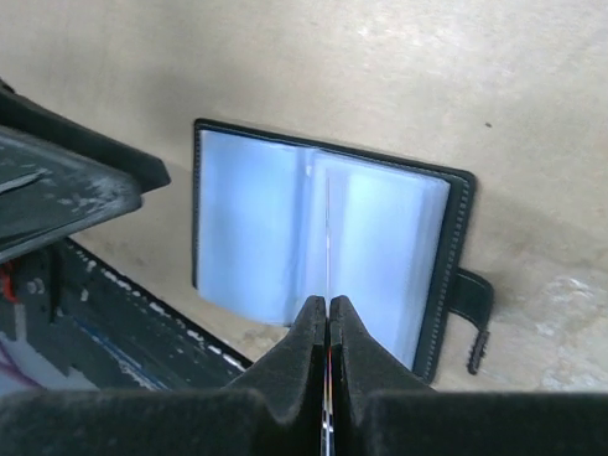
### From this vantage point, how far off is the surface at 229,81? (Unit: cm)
26.0

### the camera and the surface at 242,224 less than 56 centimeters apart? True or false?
true

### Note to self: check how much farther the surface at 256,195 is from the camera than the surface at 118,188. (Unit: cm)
6.3

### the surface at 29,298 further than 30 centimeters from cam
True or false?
true

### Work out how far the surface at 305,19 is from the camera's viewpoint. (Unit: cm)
22.6

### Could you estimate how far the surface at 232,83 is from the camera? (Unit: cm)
25.9

